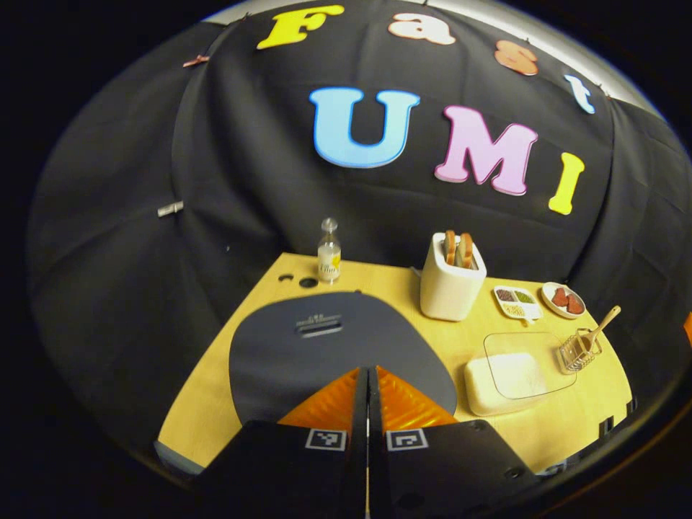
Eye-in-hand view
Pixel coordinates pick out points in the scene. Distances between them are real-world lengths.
the point at 447,350 distance from the point at 464,380:
3.7 inches
farther target (the point at 360,328, the point at 464,380):
The point at 464,380
estimated depth of the point at 447,350:
17.2 inches
viewer distance to the point at 364,299:
11.0 inches
the point at 491,182 to the point at 360,328 dist:
27.5 inches
depth to the point at 522,129:
18.9 inches
